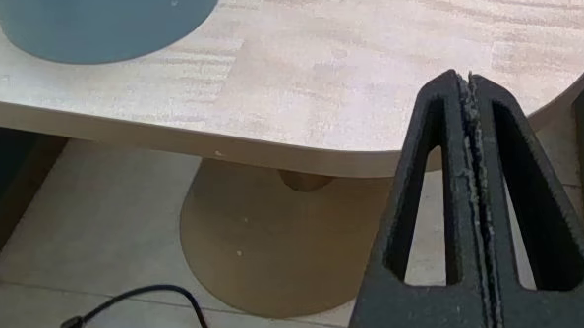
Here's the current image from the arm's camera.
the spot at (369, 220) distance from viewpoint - 108.4 cm.
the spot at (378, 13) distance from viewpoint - 33.0 cm.
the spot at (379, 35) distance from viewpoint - 31.9 cm.
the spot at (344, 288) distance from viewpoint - 100.7 cm.
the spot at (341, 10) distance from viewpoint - 33.5 cm.
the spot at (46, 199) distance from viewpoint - 117.7 cm.
